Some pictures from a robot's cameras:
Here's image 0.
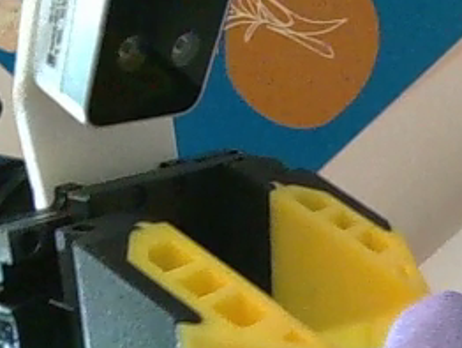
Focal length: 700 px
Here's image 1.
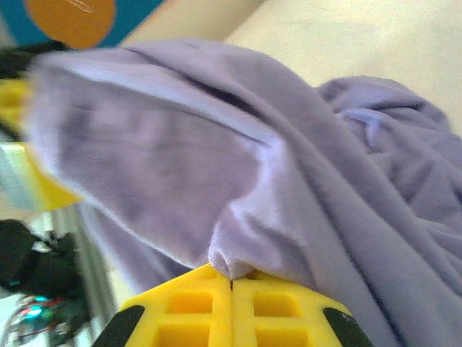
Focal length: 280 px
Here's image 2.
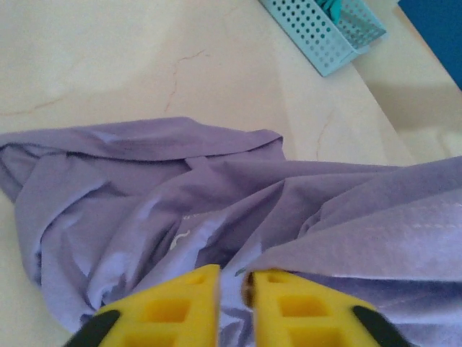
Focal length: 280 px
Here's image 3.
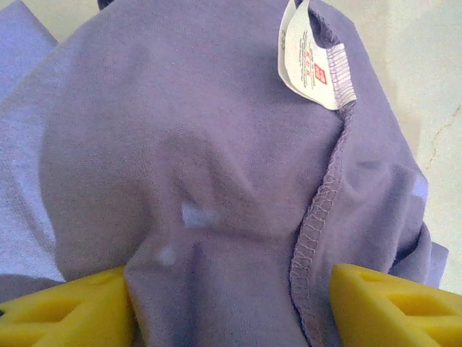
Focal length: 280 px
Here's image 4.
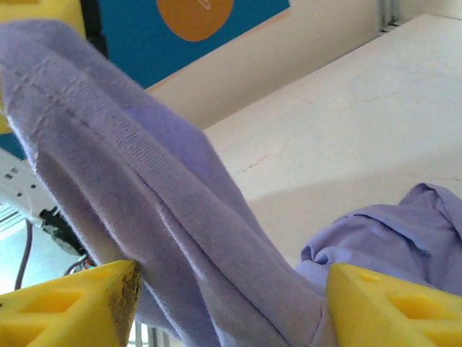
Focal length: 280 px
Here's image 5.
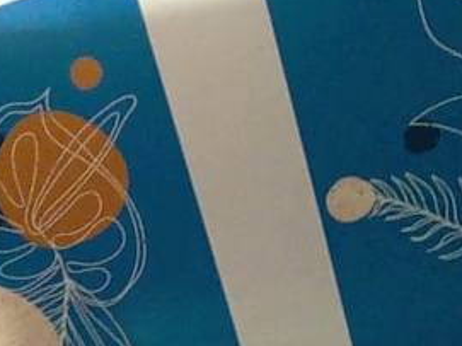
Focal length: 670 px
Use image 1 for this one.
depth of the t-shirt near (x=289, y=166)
8.1 cm

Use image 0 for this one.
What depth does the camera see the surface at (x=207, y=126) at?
71.8 cm

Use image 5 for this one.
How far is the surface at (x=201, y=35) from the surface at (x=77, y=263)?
29.7 cm

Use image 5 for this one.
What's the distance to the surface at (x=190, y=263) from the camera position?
77.2 cm

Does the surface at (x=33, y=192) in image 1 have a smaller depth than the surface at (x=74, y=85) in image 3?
no

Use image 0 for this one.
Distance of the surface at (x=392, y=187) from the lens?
75.3 cm

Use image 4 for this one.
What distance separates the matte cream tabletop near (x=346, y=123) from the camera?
48.9 cm

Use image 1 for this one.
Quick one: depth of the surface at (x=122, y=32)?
61.8 cm

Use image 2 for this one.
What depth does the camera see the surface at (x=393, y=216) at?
9.1 cm

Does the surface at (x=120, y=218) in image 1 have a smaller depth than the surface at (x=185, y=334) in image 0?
yes

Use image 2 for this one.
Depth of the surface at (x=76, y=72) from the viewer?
32.7 cm

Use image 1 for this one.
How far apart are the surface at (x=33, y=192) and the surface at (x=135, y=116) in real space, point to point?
5.8 cm

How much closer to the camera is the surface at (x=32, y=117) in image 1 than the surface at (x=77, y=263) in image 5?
66.7 cm

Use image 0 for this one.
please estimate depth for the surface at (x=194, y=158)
23.3 cm

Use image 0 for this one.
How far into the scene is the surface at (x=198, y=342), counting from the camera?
14.3 cm

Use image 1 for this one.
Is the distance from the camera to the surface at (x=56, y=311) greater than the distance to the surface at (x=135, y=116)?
yes

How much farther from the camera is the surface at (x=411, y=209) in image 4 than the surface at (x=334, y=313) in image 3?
22.6 cm

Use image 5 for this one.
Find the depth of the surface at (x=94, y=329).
79.5 cm

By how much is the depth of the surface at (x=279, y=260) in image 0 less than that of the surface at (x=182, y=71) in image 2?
19.4 cm

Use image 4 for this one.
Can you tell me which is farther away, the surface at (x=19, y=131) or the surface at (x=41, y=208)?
the surface at (x=41, y=208)

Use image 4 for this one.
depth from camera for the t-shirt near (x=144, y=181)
7.2 cm

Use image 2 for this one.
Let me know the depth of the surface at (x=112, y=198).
26.4 cm

